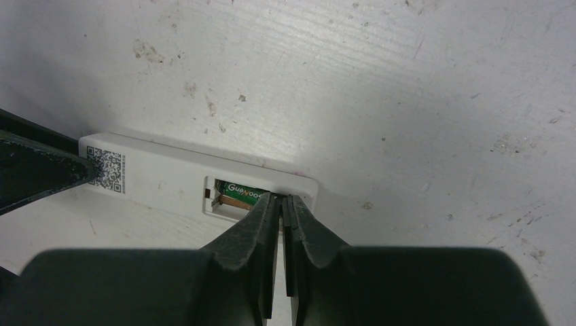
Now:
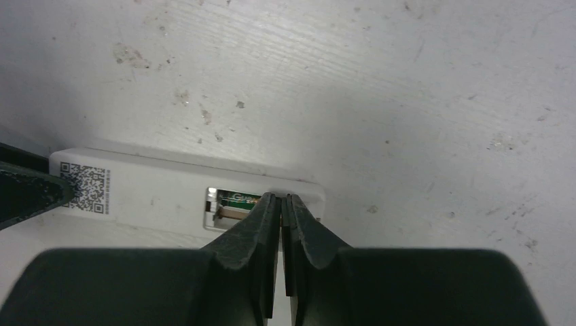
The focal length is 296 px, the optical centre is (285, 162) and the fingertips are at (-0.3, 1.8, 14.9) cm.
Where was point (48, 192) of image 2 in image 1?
[75, 170]
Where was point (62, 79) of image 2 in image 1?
[92, 72]
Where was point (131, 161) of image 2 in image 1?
[143, 148]
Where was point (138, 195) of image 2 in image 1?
[148, 179]
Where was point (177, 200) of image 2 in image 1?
[181, 186]
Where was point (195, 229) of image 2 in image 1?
[196, 214]
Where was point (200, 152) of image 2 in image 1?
[206, 141]
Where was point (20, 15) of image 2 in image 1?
[60, 15]
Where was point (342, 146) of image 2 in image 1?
[338, 141]
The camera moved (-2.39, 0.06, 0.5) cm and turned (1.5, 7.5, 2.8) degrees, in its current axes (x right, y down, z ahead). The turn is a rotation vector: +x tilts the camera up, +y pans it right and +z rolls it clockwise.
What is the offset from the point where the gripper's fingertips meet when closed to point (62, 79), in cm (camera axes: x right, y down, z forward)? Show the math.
Match in image 1: (92, 72)
Lens distortion: small
Corrected for the turn = (92, 72) rotated by (-1.5, -7.5, -2.8) degrees = (28, 83)
Shift in x = 28 - 62 = -34 px
Pixels from centre = 28 - 285 = -257 px
Depth = (focal length * move right - pixels from centre * move ahead) / shift = (296 * (-2.39) - (-257) * 0.5) / (-34) = (-707.44 - (-128.5)) / (-34) = -578.94 / (-34) = 17.0 cm
Right of the camera ≈ -13.0 cm
Down from the camera ≈ -4.8 cm
Offset = (right, down, depth) - fingertips = (-13.0, -4.8, 17.0) - (-0.3, 1.8, 14.9) = (-12.7, -6.6, 2.1) cm
Between the fingers? no
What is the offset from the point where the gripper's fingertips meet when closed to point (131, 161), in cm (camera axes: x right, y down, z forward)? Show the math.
Match in image 1: (143, 148)
Lens distortion: small
Corrected for the turn = (143, 148) rotated by (-1.5, -7.5, -2.8) degrees = (92, 163)
Shift in x = 92 - 131 = -39 px
Pixels from centre = 92 - 285 = -193 px
Depth = (focal length * move right - pixels from centre * move ahead) / shift = (296 * (-2.39) - (-193) * 0.5) / (-39) = (-707.44 - (-96.5)) / (-39) = -610.94 / (-39) = 15.7 cm
Right of the camera = (x - centre x) * depth / focal length = (131 - 285) * 15.7 / 296 = -8.2 cm
Down from the camera = (y - centre y) * depth / focal length = (161 - 162) * 15.7 / 296 = -0.1 cm
Offset = (right, down, depth) - fingertips = (-8.2, -0.1, 15.7) - (-0.3, 1.8, 14.9) = (-7.9, -1.9, 0.8) cm
Between the fingers? no
